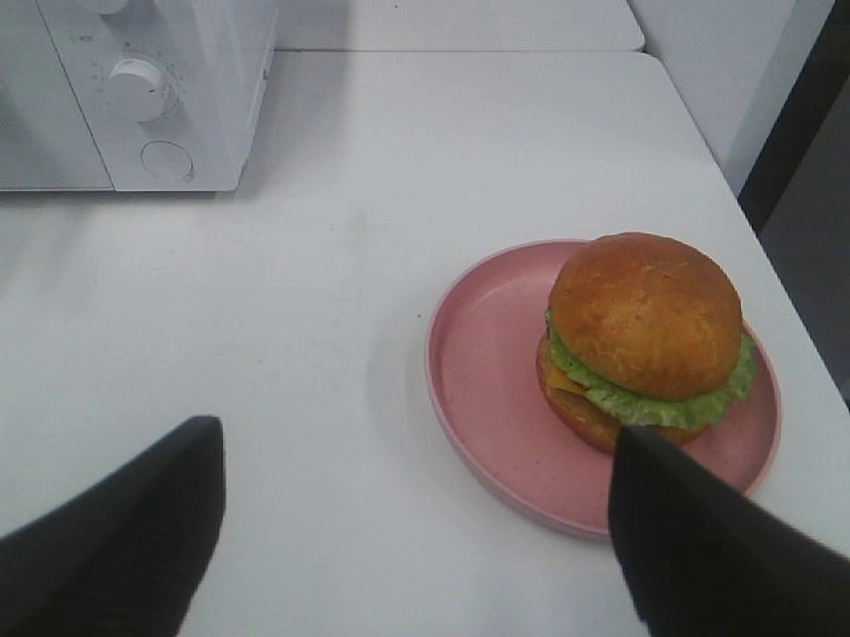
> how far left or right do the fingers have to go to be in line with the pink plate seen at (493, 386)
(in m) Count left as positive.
-0.048
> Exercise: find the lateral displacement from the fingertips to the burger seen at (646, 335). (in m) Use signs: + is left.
-0.115
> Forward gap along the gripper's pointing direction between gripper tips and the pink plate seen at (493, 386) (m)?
0.265
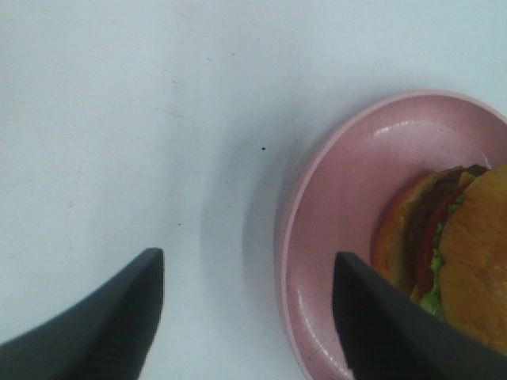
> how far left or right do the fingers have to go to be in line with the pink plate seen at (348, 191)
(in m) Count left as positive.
-0.061
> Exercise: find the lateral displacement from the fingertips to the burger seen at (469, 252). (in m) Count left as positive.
-0.104
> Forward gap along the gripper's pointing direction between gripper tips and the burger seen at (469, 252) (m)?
0.061
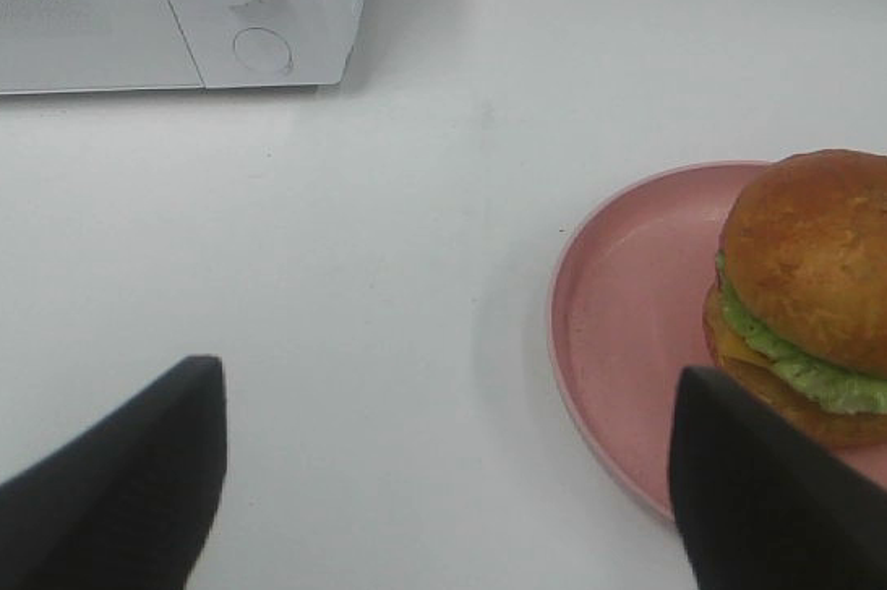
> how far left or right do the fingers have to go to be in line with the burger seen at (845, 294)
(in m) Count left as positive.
-0.146
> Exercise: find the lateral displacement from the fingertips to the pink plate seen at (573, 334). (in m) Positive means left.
-0.062
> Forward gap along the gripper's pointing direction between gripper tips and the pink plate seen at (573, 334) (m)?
0.243
